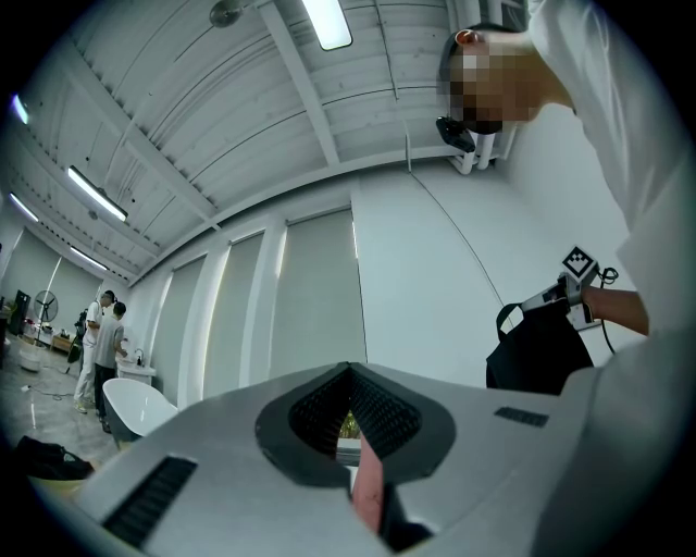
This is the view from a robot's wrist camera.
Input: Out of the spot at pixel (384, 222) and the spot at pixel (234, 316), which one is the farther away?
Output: the spot at pixel (234, 316)
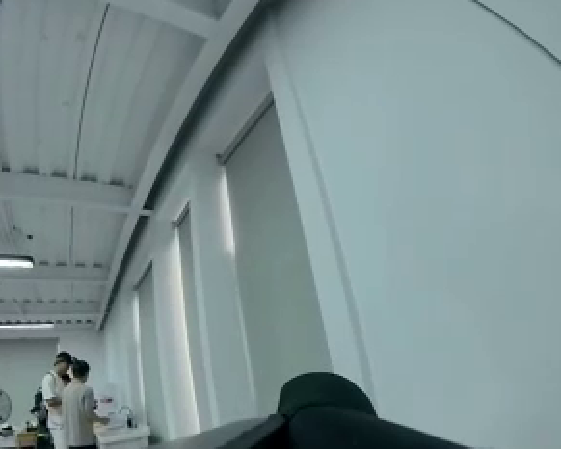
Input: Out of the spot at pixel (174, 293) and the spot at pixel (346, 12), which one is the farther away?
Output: the spot at pixel (174, 293)
